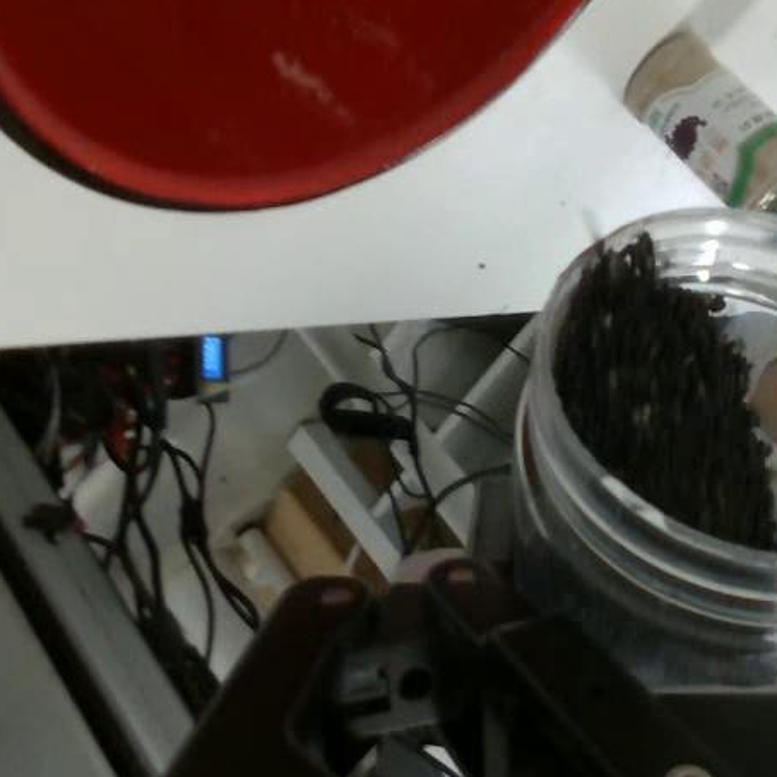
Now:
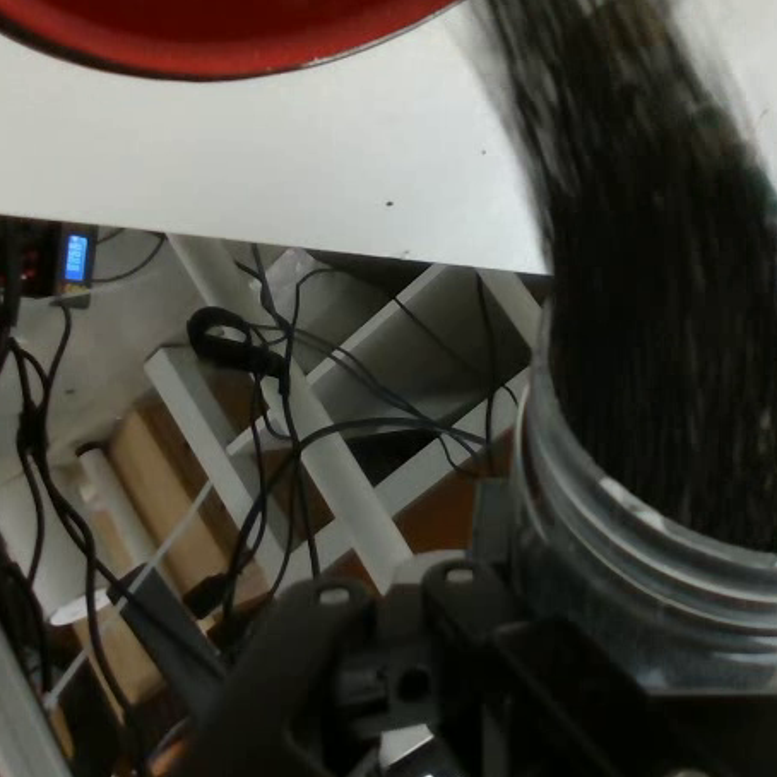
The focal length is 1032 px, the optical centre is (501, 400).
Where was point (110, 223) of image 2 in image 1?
[235, 329]
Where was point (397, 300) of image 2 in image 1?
[511, 347]
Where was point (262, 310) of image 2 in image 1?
[385, 378]
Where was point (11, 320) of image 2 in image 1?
[161, 423]
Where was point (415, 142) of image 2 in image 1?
[495, 208]
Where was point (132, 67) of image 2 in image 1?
[234, 205]
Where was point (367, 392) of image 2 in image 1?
[493, 440]
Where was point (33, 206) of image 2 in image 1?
[168, 325]
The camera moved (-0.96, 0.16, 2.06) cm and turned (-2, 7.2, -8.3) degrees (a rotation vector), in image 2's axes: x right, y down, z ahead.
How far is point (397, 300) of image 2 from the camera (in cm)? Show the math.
Same point in image 1: (511, 347)
Lens distortion: small
With the camera's turn undone = (511, 347) rotated by (2, -7.2, 8.3) degrees = (391, 303)
Shift in x = 391 − 397 = -6 px, too small to triangulate
Estimated depth ≈ 139.6 cm
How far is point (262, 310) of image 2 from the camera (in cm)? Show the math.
Same point in image 1: (385, 378)
Lens distortion: small
With the camera's turn undone = (385, 378) rotated by (2, -7.2, 8.3) degrees = (258, 315)
Shift in y = 315 − 310 = 5 px, too small to triangulate
Estimated depth ≈ 84.9 cm
